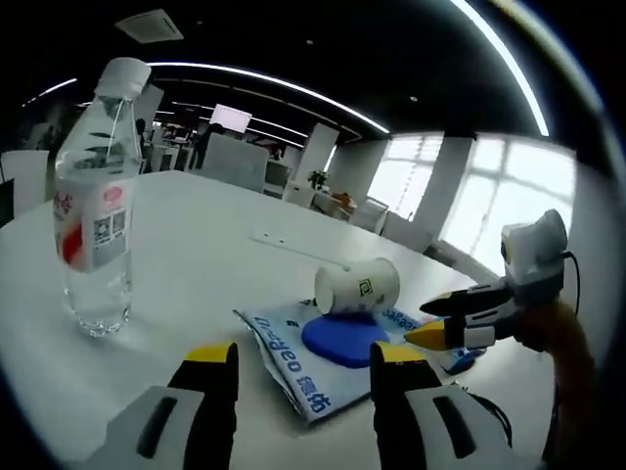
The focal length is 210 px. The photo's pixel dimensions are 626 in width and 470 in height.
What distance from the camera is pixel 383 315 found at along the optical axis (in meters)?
0.260

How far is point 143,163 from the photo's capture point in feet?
6.651

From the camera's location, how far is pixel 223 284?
220mm

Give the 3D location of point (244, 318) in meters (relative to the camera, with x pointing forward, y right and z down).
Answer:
(0.148, -0.049, 0.053)

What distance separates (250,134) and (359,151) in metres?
3.060

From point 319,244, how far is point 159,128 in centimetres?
490.9

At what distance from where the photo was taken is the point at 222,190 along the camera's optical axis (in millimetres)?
685

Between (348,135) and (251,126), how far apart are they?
278.6 centimetres

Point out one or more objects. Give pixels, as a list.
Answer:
- bottle [93,211]

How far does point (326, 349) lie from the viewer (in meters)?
0.161

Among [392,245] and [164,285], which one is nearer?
[164,285]

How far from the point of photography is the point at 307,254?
1.351ft

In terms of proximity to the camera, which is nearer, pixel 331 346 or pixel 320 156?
pixel 331 346

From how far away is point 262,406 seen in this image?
10.8cm

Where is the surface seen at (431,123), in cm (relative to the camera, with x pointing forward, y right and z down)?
(275.6, 223.5, -227.0)

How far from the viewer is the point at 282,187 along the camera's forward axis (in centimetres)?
247.8

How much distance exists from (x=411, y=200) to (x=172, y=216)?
3.491 m

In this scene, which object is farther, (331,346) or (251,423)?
(331,346)
